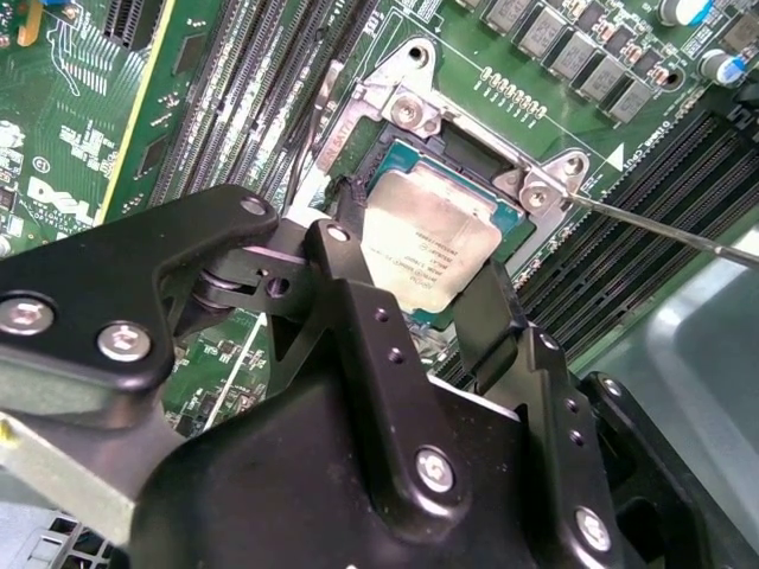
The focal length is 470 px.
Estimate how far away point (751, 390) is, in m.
0.131
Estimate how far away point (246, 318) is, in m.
0.178
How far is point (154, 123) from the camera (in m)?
0.116
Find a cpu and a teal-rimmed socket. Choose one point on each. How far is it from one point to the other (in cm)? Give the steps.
Cpu: at (429, 237), depth ≈ 14.8 cm
Teal-rimmed socket: at (474, 191), depth ≈ 14.1 cm
Offset across the image ≈ 1.8 cm
Depth offset = 14.8 − 14.1 = 0.7 cm
Total distance = √(offset across the image² + depth offset²) = √(1.8² + 0.7²) = 1.9 cm
